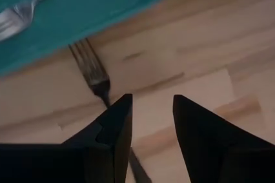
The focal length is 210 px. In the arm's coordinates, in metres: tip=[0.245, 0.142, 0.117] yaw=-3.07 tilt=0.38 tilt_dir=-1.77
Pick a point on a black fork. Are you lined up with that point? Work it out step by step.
Black fork: at (91, 73)
Going straight down, the gripper lands at: (134, 87)
Gap right in the picture: about -0.046 m
Gap up in the picture: about 0.016 m
Picture right, in the arm's axes = (cos(yaw), sin(yaw)) = (cos(-3.07), sin(-3.07)) = (-0.997, -0.072)
Picture up, in the arm's axes = (-sin(yaw), cos(yaw)) = (0.072, -0.997)
Move = gap right * picture right + gap up * picture up = -0.046 * (-0.997, -0.072) + 0.016 * (0.072, -0.997) = (0.047, -0.013) m
Goal = tip + move = (0.245, 0.142) + (0.047, -0.013) = (0.292, 0.129) m
Length of the move = sqrt(0.047^2 + (-0.013)^2) = 0.049 m
Lined up (within 0.02 m)? 0.049 >= 0.02, so no
